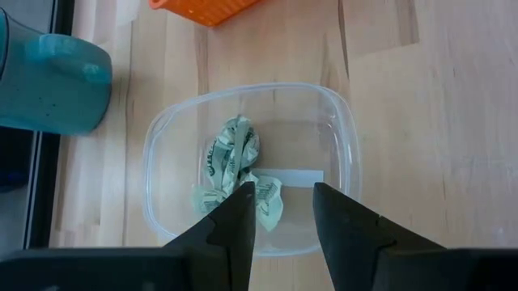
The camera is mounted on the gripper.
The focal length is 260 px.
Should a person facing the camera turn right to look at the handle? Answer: Yes
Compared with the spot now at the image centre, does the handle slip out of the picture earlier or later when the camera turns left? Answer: Later
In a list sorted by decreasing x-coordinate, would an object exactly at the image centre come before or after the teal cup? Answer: Before
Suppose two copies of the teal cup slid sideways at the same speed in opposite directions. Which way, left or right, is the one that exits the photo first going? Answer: Left
